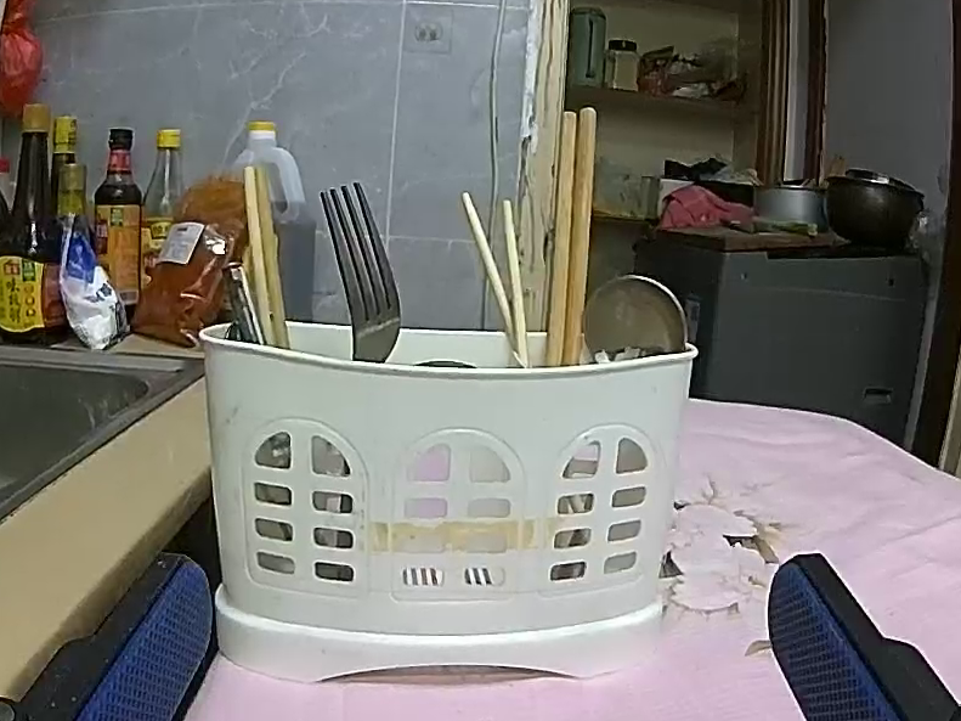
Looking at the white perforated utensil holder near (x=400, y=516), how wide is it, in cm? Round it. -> Best guess: 17cm.
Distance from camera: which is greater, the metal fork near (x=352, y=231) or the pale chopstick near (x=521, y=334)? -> It's the pale chopstick.
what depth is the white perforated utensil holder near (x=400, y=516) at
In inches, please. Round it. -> 10in from the camera.
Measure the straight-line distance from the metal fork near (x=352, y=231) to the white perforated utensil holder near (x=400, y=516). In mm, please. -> Approximately 97mm.
